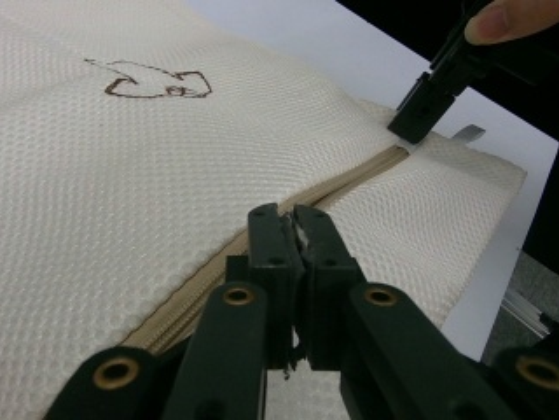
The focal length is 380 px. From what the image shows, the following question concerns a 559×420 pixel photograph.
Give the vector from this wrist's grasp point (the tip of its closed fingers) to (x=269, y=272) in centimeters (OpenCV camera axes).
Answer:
(-0.4, 0.5, -3.5)

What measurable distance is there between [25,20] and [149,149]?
7.70 inches

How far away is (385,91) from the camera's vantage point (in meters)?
0.398

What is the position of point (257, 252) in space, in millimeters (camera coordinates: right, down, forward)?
(-5, 9, 84)

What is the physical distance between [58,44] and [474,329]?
353mm

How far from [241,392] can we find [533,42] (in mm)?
288

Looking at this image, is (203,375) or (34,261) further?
(34,261)

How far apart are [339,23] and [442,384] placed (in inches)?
19.04

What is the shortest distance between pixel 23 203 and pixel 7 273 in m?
0.040

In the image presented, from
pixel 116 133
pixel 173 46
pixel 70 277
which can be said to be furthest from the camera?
pixel 173 46

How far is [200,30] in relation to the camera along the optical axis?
1.163 feet

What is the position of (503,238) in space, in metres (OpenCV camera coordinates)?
(0.175, 0.023, 0.307)

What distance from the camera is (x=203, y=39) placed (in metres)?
0.341

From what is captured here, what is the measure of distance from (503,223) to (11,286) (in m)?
0.339

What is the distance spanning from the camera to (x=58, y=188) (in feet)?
0.569

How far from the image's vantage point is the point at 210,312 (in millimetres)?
67

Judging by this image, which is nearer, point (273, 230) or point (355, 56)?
point (273, 230)

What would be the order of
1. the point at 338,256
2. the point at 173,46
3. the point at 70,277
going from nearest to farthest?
the point at 338,256, the point at 70,277, the point at 173,46

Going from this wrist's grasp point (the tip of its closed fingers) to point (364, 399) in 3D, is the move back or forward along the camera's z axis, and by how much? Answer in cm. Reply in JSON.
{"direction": "back", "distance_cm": 4.6}

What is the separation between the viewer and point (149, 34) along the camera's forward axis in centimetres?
32.7

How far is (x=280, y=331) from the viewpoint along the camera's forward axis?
0.082 metres

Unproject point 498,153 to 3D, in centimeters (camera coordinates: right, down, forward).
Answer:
(21.9, -5.7, 39.3)

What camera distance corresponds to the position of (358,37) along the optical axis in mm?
458

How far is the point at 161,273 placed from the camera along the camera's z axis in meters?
0.138

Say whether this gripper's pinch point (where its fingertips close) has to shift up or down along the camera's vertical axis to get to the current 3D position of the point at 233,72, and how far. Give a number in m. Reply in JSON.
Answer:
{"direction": "up", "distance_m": 0.117}

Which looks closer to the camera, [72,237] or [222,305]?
[222,305]

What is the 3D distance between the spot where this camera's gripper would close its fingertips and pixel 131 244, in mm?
76
